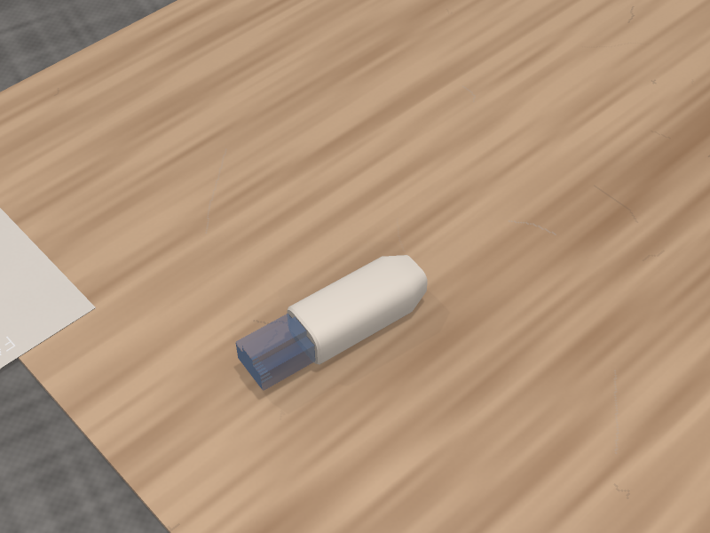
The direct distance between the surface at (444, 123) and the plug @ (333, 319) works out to 8.7 centimetres.
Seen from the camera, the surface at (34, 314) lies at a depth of 27.7 centimetres.
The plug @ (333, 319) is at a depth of 26.0 centimetres.
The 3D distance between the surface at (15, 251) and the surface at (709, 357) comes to 17.9 centimetres.
